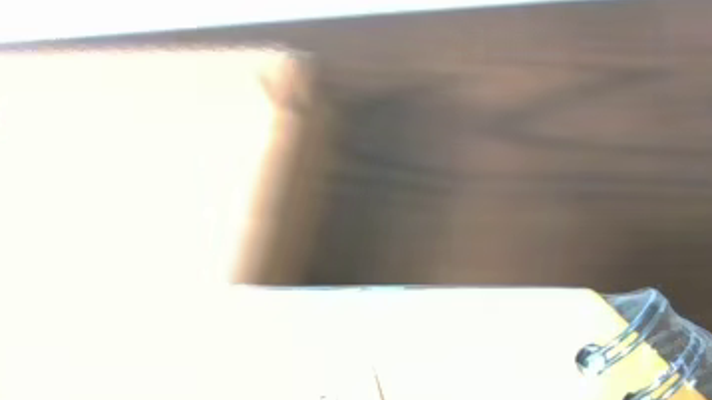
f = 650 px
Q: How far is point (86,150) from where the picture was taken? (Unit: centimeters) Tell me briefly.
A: Point (86,150) sits 31.5 cm from the camera.
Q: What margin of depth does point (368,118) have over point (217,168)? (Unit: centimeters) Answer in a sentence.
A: Along the viewing axis, point (368,118) lies beyond point (217,168) by 12.9 cm.
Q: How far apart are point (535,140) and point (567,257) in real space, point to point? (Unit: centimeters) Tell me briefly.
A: distance from point (535,140) to point (567,257) is roughly 7.8 cm
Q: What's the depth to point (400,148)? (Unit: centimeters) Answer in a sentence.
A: Seen from the camera, point (400,148) lies at a depth of 39.4 cm.
